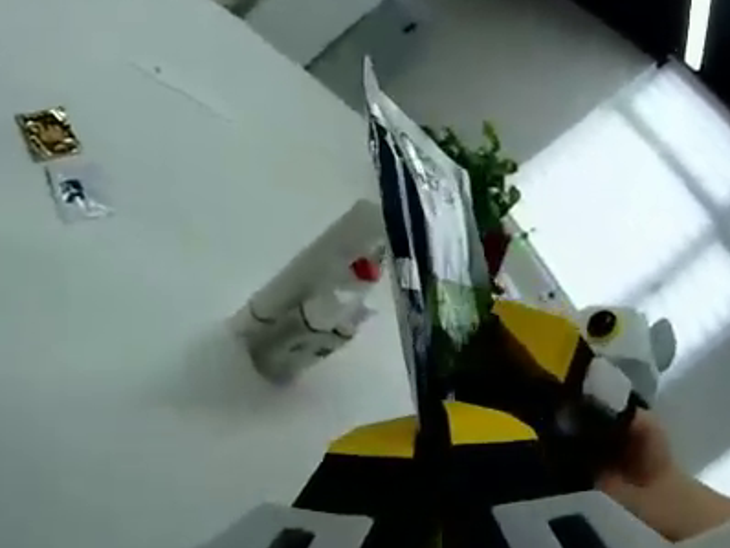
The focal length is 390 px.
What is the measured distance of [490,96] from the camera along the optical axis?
8.525 ft

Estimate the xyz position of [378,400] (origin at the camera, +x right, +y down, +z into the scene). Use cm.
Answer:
(1.4, 15.8, 46.9)

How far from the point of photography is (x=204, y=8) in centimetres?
75.7

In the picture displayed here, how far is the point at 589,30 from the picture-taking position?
220.2cm

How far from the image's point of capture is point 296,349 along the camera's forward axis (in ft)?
1.11

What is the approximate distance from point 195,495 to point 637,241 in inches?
100.12

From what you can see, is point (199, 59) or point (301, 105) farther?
point (301, 105)

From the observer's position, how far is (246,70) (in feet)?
2.52

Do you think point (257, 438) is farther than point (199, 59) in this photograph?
No

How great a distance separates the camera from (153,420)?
0.24 meters

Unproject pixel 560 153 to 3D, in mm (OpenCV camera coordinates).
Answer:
(1313, -804, 2301)

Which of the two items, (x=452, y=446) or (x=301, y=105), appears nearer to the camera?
(x=452, y=446)

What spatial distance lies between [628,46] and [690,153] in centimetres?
98.0

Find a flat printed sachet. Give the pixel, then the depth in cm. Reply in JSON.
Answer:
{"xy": [424, 248], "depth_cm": 12.4}

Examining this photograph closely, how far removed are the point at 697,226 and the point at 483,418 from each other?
262.8 centimetres

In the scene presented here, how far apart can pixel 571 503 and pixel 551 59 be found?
123.65 inches

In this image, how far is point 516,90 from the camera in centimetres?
249.6

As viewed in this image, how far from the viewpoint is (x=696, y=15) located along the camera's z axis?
116.1 centimetres
